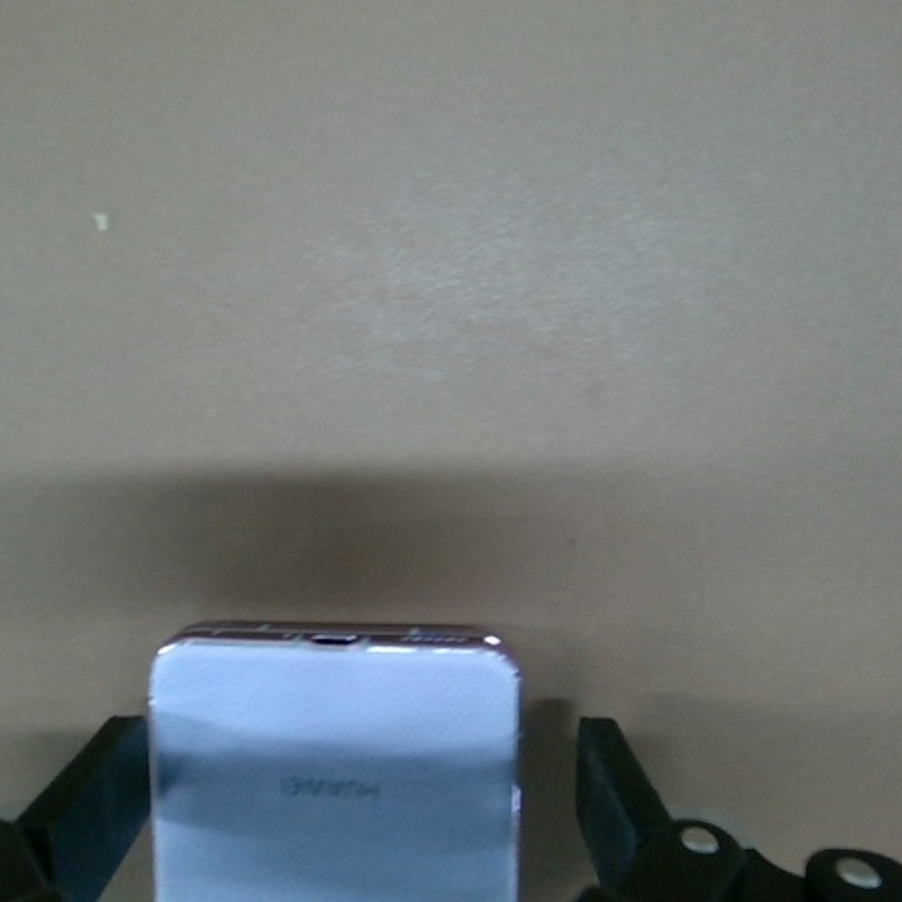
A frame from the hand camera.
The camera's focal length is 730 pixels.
L/R offset to the pale phone at 335,762 from the tips in cm? Reply in plain English.
0.4 centimeters left to line up with the pale phone at 335,762.

What depth would a depth sensor at the camera report for the pale phone at 335,762 in cm? Reply in plain English.
Around 14.3 centimeters.

